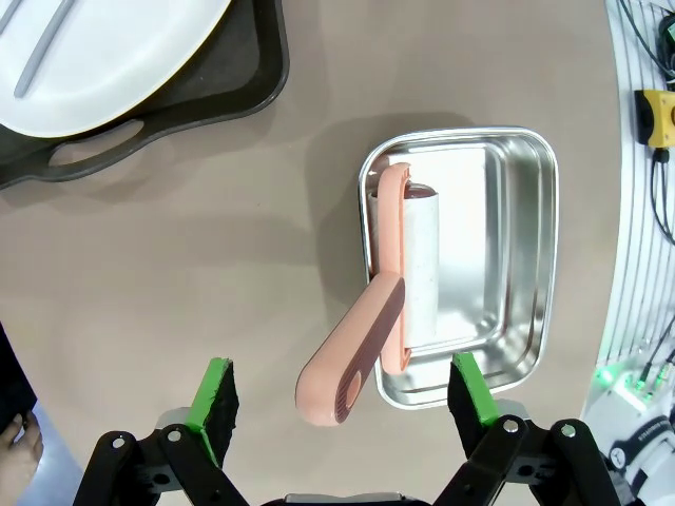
In the real scene, the surface at x=660, y=193 and the surface at x=168, y=49 are separated by 64.7 centimeters, point to point.
In the real scene, the surface at x=517, y=393 and the surface at x=385, y=387 are separated by 17.1 centimeters, point to point.
In the real scene, the surface at x=207, y=401 and the surface at x=372, y=406 are separated by 23.7 centimeters, point to point.
The distance between the camera and the surface at x=531, y=237 comes out to 24.6 centimeters.
